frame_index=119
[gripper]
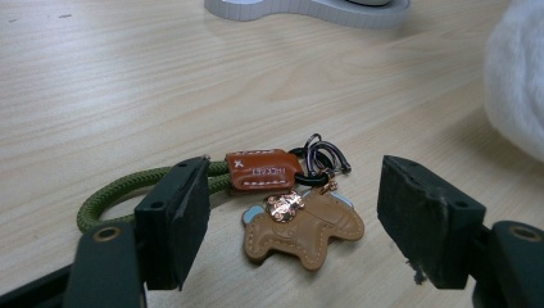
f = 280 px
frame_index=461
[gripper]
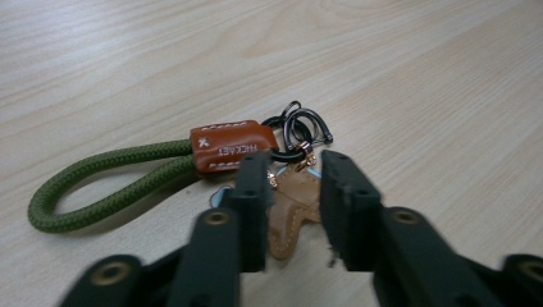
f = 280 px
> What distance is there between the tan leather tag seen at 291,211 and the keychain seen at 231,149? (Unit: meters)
Somewhere around 0.038 m.
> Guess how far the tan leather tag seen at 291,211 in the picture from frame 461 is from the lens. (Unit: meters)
Roughly 0.121 m from the viewpoint.
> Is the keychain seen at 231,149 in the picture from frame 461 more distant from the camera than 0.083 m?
Yes
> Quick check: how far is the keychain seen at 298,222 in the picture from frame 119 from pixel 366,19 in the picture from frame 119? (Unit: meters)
~0.243 m
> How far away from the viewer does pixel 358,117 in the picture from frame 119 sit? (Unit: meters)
The camera is 0.196 m from pixel 358,117 in the picture from frame 119.
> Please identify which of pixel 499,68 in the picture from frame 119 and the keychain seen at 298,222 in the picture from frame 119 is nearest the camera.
Going with the keychain seen at 298,222 in the picture from frame 119.
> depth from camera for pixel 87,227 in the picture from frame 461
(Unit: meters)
0.114 m or so.
